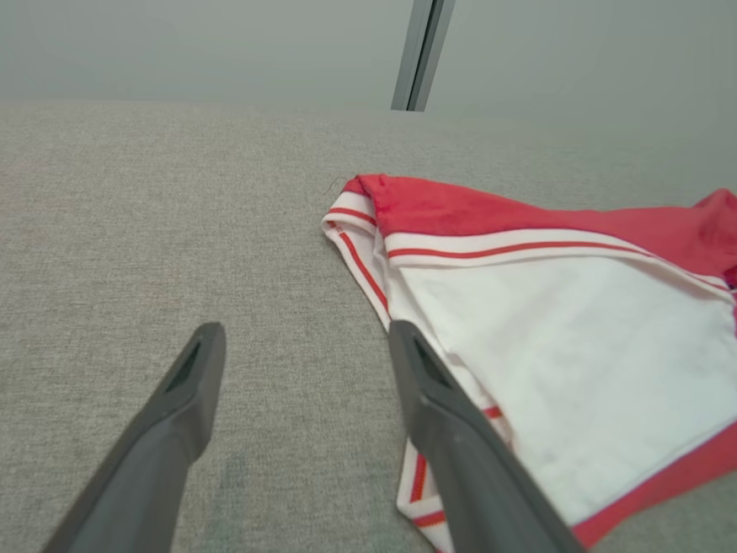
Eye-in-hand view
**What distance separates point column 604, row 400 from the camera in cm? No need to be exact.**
16 cm.

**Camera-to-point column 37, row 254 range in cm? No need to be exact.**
18 cm.

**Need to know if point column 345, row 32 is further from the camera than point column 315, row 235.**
Yep.

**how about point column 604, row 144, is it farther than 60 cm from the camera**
Nope.

